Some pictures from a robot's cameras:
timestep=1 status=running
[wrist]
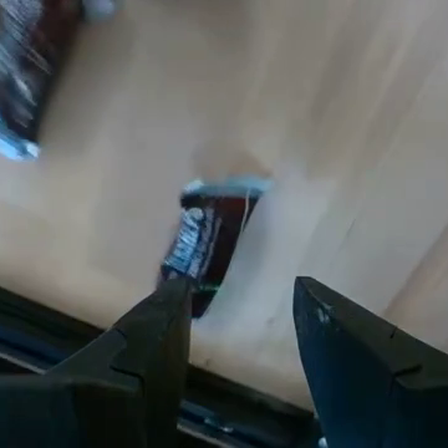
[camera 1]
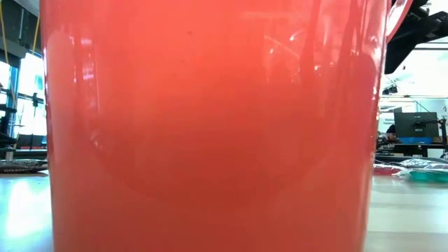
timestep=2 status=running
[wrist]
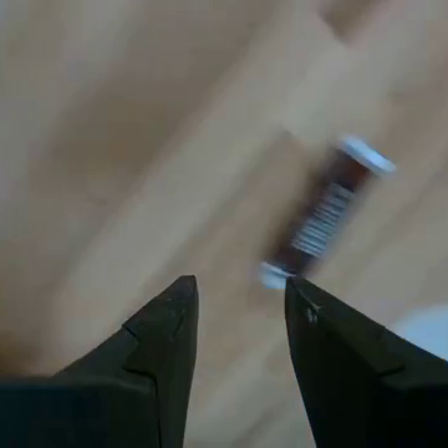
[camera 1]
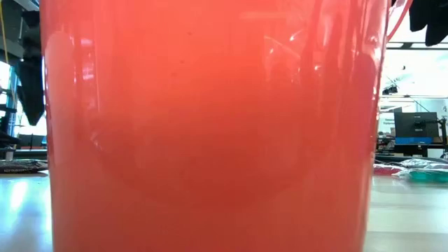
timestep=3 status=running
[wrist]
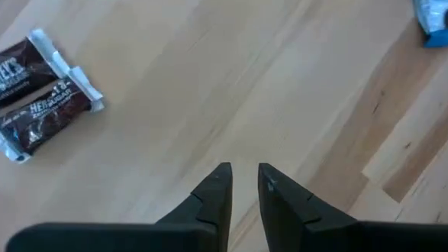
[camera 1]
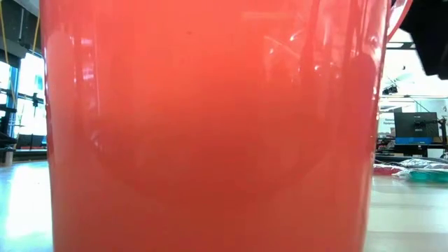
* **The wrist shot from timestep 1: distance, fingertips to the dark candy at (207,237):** 4.0 cm
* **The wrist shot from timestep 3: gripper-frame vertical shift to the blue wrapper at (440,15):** up 7.5 cm
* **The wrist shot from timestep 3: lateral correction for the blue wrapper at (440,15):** right
